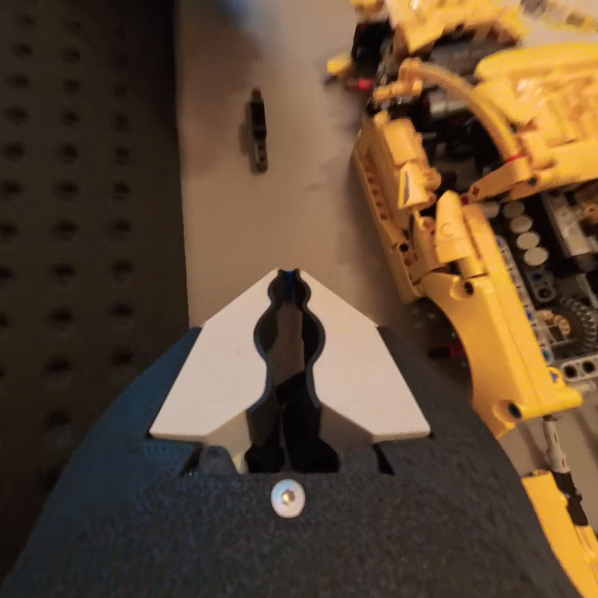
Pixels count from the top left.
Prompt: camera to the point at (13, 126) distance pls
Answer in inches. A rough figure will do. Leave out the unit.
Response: 5

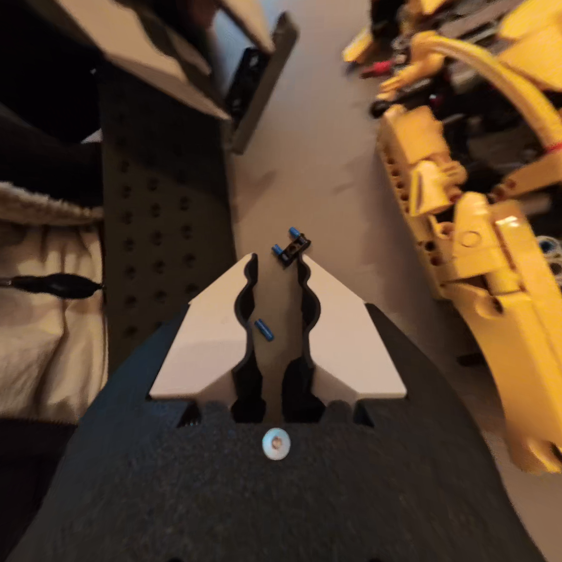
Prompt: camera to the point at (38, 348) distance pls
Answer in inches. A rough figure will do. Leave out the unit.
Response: 8

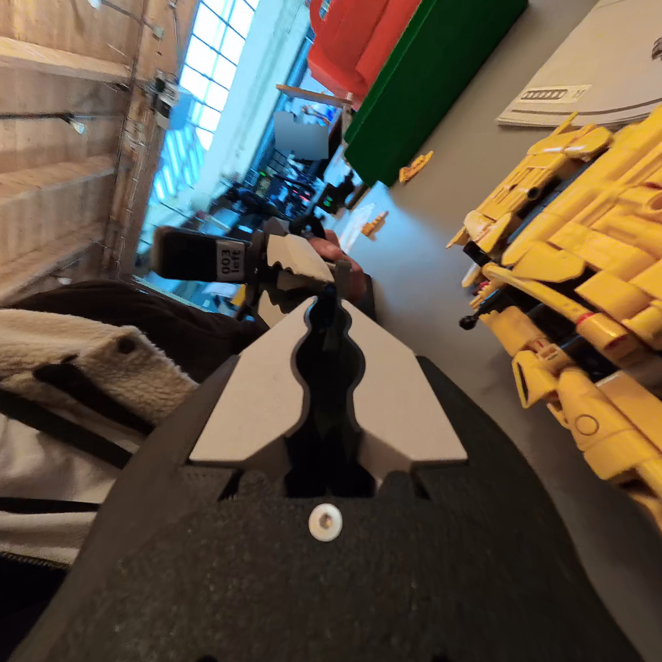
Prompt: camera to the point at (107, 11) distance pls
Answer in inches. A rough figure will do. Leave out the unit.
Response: 122

